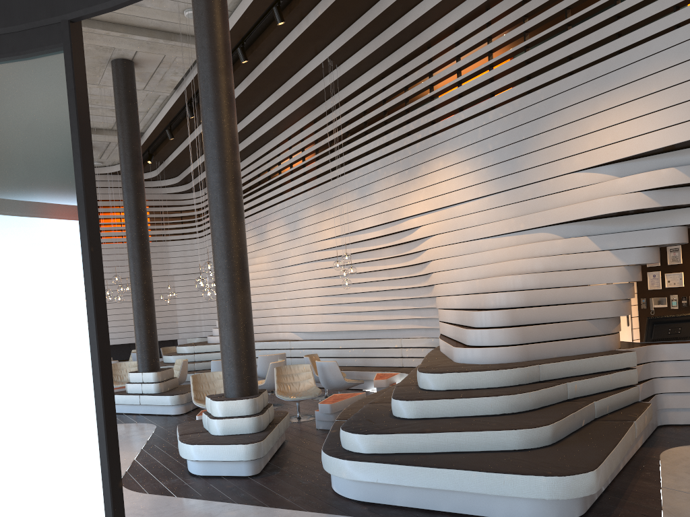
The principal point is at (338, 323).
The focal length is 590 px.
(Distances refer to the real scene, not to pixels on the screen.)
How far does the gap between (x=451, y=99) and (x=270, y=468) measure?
18.2 ft

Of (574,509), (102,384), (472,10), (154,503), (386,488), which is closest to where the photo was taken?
(102,384)

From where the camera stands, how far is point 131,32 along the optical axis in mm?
9167

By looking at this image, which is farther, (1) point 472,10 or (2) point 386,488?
(1) point 472,10

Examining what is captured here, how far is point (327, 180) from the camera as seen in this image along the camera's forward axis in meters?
11.3

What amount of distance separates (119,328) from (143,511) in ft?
45.5

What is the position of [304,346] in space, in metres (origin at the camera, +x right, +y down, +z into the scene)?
(-0.71, 0.49, 12.39)

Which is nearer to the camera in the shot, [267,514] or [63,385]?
[63,385]

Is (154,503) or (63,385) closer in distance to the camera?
(63,385)

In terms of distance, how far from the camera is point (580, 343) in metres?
6.15

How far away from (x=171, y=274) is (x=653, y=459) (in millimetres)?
15310

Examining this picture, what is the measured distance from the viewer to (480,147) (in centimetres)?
774

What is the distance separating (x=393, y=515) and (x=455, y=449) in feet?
2.34

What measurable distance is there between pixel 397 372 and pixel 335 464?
5.49 meters

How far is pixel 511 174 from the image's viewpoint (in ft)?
24.0

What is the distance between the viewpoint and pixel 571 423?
16.5 feet

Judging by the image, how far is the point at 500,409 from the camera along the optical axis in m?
5.14

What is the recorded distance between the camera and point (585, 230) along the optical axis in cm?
658

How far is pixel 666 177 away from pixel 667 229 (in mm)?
607

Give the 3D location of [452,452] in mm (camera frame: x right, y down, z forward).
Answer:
(908, 1028, 4719)

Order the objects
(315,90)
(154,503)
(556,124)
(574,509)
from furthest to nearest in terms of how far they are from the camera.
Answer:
(315,90) → (556,124) → (154,503) → (574,509)

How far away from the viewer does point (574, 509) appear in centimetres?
412

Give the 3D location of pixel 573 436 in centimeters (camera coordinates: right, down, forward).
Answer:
(196, 95, 496)
